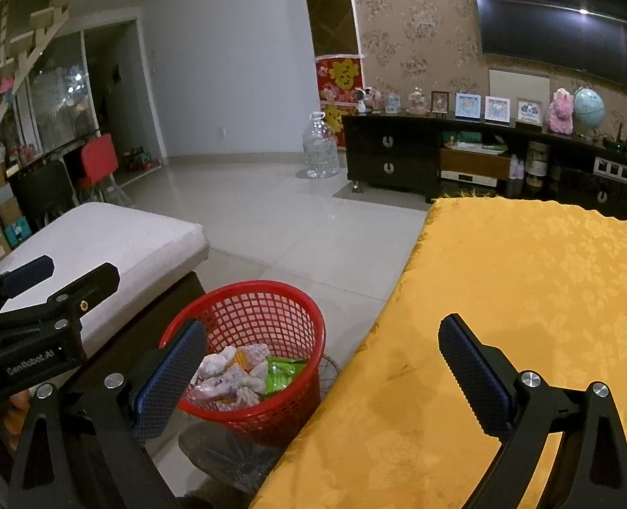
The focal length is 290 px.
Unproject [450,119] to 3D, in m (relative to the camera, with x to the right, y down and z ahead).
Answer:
(0.610, -0.596, 1.088)

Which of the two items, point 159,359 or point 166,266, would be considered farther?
point 166,266

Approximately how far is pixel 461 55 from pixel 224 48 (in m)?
1.929

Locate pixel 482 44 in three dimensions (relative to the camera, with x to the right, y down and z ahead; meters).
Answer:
(0.852, -1.057, 0.997)

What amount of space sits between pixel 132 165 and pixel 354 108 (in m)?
3.441

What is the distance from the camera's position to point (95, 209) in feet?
2.482

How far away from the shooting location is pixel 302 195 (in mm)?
1668

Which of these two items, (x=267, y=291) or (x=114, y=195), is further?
(x=114, y=195)

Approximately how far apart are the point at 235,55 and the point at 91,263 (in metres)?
2.283

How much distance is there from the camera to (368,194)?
5.127 feet

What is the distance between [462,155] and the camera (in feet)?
3.932

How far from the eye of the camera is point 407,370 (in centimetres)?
26.2

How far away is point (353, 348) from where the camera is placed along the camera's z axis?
0.761 metres

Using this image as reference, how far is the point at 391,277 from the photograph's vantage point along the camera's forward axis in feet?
3.207

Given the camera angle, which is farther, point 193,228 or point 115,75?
point 115,75

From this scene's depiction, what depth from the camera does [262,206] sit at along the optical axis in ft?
5.370

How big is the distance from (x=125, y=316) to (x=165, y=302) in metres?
0.106

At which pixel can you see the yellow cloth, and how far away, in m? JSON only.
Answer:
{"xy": [538, 307], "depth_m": 0.284}
